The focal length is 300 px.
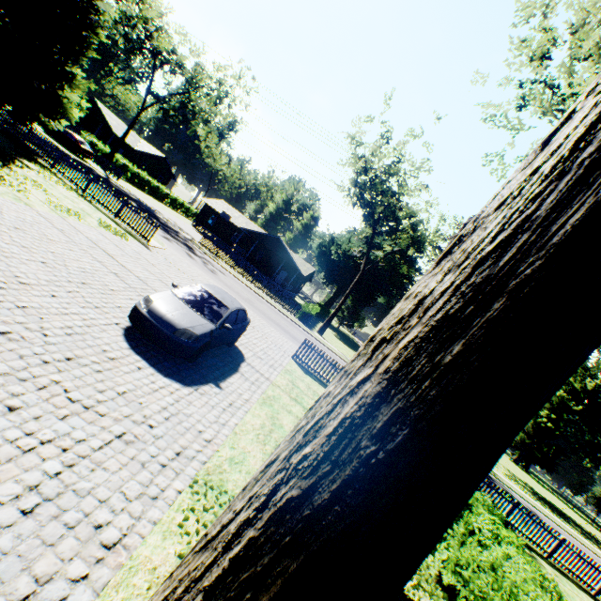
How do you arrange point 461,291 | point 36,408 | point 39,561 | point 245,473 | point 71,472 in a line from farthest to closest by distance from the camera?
point 245,473 → point 36,408 → point 71,472 → point 39,561 → point 461,291

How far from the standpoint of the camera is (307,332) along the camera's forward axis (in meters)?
27.9

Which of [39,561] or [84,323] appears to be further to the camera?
[84,323]

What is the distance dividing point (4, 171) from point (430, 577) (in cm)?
1859

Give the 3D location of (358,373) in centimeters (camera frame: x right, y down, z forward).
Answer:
(28, 36, 148)

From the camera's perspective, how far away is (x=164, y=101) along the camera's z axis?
119 ft

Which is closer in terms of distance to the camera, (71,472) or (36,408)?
(71,472)

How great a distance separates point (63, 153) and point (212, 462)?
66.9 ft

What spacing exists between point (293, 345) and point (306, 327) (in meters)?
11.8

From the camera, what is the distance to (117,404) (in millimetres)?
4996

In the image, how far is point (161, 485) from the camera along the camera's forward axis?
4.22 meters

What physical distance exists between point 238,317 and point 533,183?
9.02 meters

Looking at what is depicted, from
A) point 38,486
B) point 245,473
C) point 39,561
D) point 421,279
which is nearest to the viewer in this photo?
point 421,279

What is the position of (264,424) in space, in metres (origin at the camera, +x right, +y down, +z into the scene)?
(-0.92, 3.15, 7.61)

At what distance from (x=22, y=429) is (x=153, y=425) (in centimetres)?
179

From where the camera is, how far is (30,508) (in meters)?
3.02

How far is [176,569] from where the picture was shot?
5.74 feet

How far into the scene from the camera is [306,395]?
11.8m

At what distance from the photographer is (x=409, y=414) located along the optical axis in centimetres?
124

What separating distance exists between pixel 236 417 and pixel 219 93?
46.0 meters

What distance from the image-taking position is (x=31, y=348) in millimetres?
4820

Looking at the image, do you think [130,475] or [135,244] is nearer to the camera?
[130,475]

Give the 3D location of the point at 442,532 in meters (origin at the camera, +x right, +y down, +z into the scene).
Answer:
(0.64, 1.04, 1.35)
